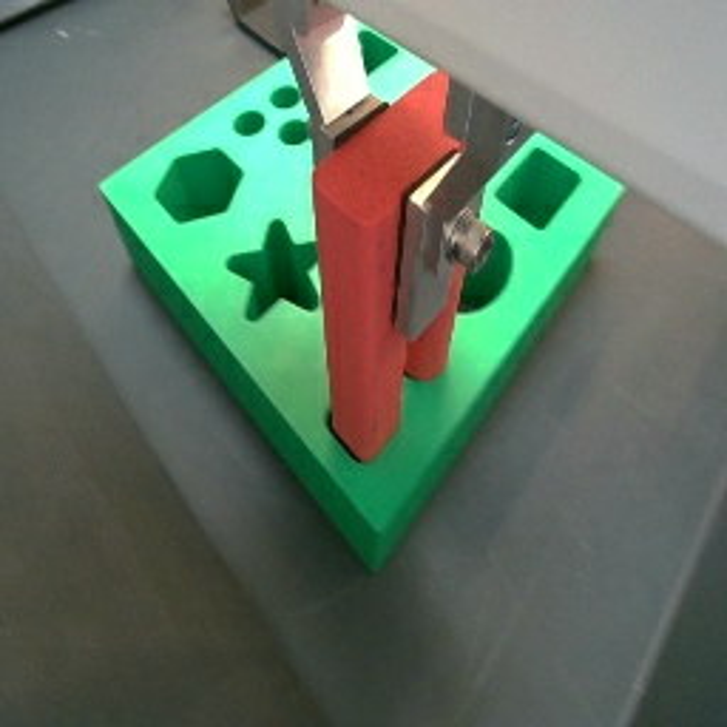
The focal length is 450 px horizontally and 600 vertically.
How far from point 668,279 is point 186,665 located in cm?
34.0

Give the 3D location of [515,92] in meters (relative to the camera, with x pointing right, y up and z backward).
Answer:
(0.025, 0.033, -0.070)

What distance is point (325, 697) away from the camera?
197 mm

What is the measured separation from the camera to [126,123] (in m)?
0.373

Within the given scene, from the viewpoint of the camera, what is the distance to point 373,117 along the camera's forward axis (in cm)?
13.1

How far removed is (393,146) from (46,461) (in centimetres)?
17.5

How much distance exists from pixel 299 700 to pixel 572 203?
248 mm

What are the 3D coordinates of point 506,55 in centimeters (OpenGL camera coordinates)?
(2.4, 3.6, -6.8)

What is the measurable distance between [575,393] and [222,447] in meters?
0.207

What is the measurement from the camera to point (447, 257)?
11.4 cm

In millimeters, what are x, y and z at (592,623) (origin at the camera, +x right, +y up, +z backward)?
(113, -92, -211)

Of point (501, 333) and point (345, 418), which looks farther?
point (501, 333)

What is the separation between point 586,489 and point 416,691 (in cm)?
12.2

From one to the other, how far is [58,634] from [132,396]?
133mm

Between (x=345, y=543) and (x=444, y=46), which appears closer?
(x=444, y=46)

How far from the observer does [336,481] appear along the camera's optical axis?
0.188 meters

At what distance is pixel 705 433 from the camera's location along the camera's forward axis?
0.836 ft

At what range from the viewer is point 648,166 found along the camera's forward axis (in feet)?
0.203

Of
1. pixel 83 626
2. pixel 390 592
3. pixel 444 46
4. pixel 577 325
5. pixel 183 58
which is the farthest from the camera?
pixel 183 58

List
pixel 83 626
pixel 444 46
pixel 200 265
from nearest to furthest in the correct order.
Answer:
pixel 444 46 → pixel 83 626 → pixel 200 265

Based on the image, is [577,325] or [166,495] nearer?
[166,495]

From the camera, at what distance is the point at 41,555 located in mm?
160

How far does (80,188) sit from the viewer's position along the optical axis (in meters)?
0.338
